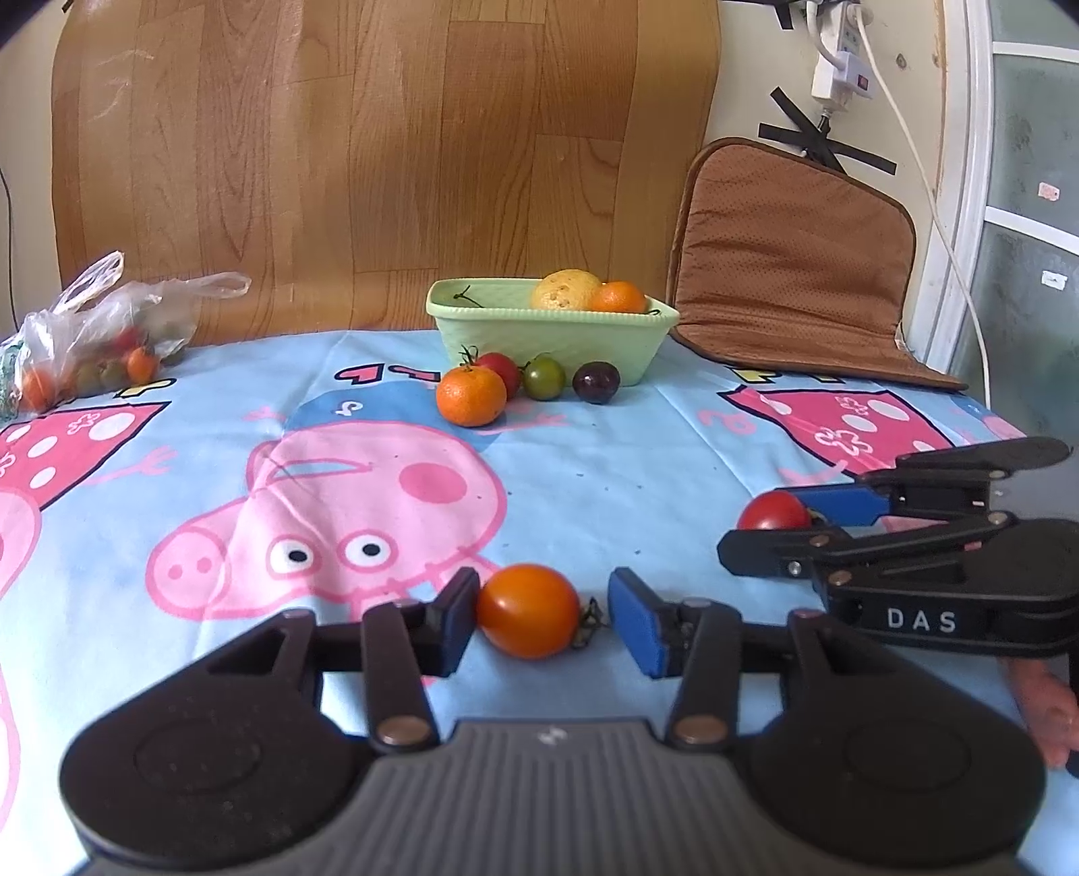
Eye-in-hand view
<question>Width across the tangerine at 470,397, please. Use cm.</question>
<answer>approx. 3.8 cm</answer>
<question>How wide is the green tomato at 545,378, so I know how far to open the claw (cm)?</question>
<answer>approx. 2.7 cm</answer>
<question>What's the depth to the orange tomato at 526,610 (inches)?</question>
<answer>approx. 5.4 in</answer>
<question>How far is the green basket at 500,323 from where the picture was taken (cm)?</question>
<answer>approx. 29.4 cm</answer>
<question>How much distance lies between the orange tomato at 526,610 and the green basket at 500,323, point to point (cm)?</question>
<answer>approx. 20.3 cm</answer>
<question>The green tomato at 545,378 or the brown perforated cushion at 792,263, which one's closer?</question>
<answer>the green tomato</answer>
